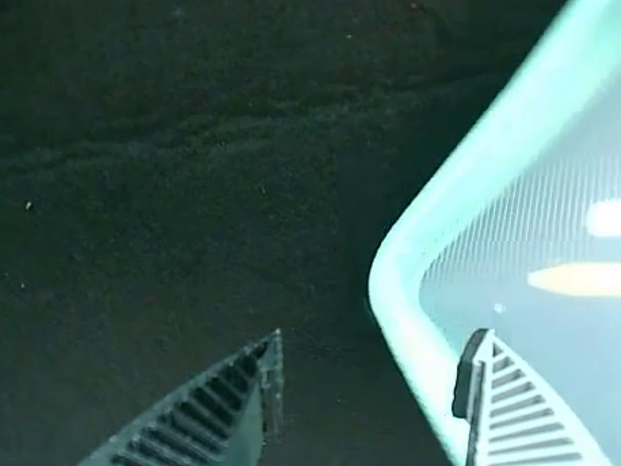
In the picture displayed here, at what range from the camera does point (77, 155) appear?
8.02 inches

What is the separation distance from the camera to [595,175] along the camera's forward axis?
180 mm

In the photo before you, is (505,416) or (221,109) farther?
(221,109)

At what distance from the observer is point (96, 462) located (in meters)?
0.090

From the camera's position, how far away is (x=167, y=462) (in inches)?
3.65

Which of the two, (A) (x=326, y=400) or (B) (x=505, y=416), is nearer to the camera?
(B) (x=505, y=416)

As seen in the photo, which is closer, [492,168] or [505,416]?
[505,416]

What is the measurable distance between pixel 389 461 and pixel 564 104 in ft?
0.414

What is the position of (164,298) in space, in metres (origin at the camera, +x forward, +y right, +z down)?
(0.207, -0.049, 0.022)

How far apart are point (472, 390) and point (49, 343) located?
15.4 centimetres

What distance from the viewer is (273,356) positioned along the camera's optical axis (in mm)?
128

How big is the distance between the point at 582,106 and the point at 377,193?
0.212ft

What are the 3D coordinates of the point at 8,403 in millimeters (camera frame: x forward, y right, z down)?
(215, -104, 59)

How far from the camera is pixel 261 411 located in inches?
4.74

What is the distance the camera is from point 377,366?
20.3 cm

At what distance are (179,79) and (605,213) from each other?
0.137m

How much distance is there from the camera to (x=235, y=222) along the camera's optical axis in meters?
0.203
